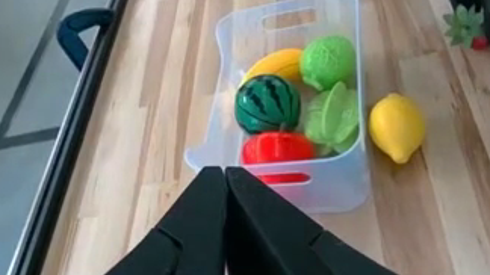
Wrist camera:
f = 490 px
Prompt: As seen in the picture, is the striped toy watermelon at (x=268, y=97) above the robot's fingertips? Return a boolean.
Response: True.

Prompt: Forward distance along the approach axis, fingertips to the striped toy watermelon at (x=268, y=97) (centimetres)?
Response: 31.4 cm along the approach axis.

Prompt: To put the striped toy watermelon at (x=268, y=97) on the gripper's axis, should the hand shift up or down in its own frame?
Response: The gripper should go down.

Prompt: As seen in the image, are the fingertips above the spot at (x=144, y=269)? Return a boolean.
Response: True.

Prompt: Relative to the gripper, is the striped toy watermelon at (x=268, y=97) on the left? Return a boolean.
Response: False

